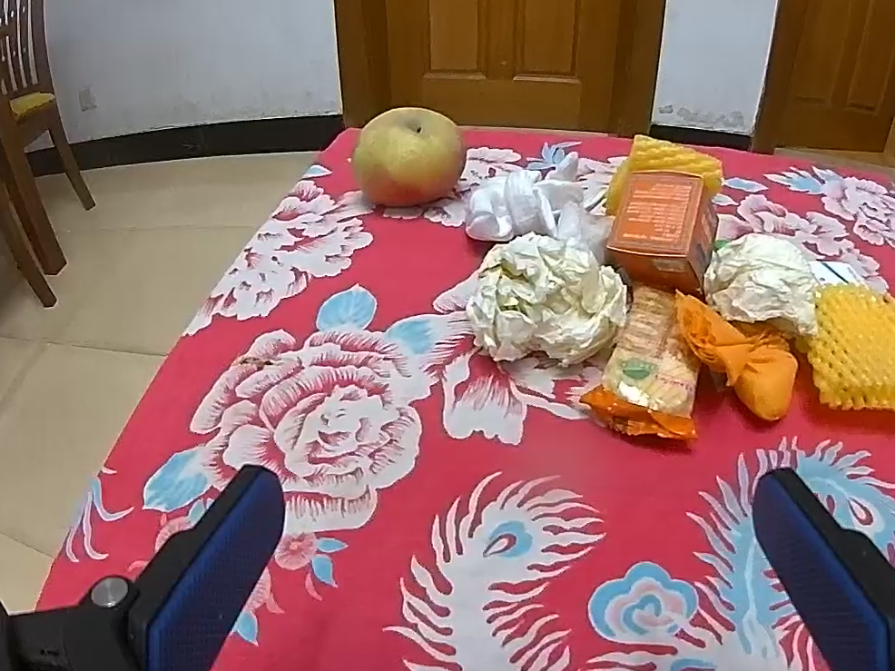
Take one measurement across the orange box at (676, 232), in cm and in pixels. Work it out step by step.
True size ≈ 5.4 cm
Endpoints: (613, 218), (713, 240)
Size in pixels = √((713 - 613)² + (240 - 218)²) = 102 px
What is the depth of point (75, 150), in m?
1.679
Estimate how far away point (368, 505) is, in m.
0.198
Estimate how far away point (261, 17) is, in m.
1.445
